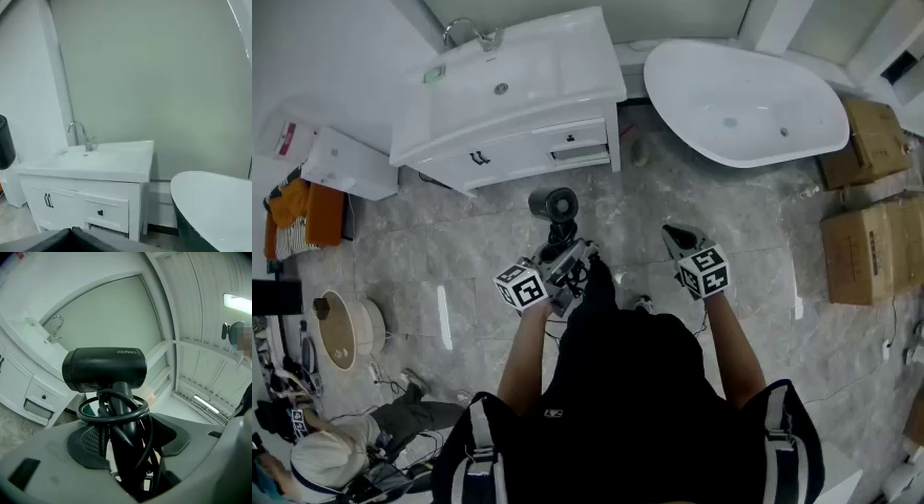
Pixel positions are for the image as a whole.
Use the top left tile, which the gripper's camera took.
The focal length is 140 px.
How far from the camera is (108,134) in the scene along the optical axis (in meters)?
1.234

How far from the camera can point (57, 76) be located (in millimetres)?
1141

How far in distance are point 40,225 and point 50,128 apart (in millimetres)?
953

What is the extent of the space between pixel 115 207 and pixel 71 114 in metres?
0.955

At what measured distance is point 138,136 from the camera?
1.175 meters

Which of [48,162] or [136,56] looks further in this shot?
[136,56]

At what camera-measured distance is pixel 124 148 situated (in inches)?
41.49

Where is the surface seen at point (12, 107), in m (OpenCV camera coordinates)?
(-1.328, -0.299, 1.313)

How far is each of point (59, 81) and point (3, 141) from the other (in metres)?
1.133

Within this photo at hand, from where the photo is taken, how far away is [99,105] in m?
1.212

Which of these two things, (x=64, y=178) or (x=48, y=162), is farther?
(x=48, y=162)

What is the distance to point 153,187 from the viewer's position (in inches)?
43.29

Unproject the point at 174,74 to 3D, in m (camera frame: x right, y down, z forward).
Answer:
(0.353, -0.371, 1.042)

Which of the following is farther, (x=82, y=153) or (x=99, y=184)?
(x=82, y=153)

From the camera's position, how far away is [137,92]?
3.688 ft

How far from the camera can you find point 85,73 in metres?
1.197

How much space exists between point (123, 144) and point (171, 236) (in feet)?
2.940
